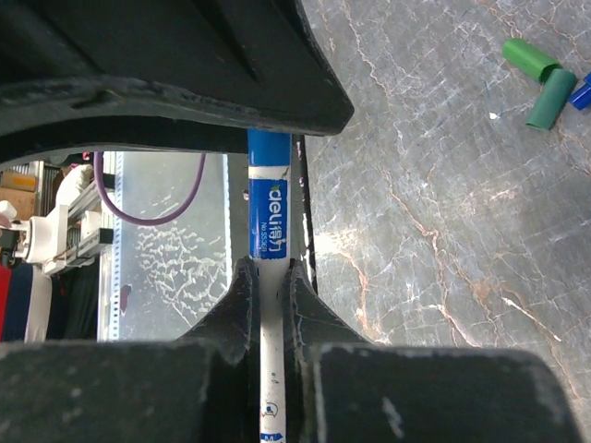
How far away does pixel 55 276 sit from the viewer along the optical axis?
961mm

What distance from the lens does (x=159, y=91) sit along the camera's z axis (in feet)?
0.276

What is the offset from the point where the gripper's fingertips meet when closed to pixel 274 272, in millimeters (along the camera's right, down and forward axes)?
(1, -1, -22)

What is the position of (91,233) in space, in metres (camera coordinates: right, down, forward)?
(-0.394, 0.024, 0.753)

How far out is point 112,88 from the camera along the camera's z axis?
2.99 inches

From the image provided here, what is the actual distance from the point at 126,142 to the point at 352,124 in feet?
0.766

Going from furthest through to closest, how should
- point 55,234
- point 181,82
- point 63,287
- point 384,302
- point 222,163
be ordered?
point 63,287, point 55,234, point 222,163, point 384,302, point 181,82

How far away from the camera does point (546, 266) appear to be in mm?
217

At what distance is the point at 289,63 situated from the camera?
0.364 ft

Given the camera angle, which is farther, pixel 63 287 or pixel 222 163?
pixel 63 287

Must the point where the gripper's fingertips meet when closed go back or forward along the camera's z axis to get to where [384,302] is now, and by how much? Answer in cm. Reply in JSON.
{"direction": "forward", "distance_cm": 13.9}

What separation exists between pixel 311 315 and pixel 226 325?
0.020 m

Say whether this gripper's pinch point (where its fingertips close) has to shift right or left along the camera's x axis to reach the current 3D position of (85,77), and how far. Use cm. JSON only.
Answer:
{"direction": "left", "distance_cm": 3.0}

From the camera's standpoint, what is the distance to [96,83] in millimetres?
73

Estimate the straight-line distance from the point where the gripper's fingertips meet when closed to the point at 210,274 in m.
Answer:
0.329

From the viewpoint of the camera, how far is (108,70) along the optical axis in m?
0.077

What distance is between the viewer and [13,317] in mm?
843

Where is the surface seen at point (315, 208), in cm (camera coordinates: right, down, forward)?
(1.7, -1.2, 35.0)

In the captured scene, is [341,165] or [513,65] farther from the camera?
[341,165]

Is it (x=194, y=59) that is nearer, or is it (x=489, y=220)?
(x=194, y=59)

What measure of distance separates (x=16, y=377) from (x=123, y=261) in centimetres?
69.8

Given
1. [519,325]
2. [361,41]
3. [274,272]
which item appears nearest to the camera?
[274,272]

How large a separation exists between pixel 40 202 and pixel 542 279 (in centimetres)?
371.9

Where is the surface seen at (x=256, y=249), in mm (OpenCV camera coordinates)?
(-14, 10, 138)

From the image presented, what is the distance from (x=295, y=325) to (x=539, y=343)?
0.188 m

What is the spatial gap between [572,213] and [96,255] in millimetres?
812

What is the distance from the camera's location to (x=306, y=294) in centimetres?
10.7
